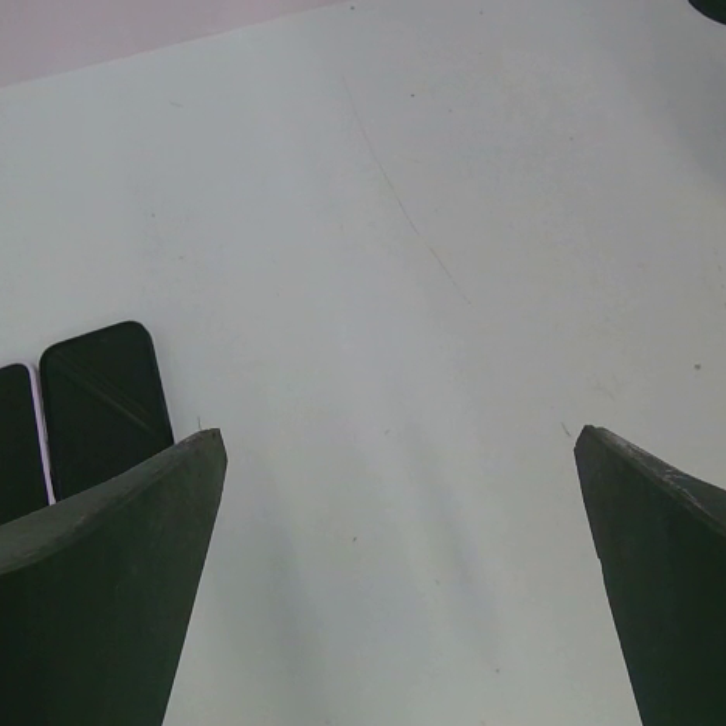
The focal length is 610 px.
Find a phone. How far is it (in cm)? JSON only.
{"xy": [109, 425], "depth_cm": 39.7}
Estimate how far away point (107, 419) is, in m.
0.399
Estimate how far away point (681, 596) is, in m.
0.095
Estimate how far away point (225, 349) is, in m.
0.433
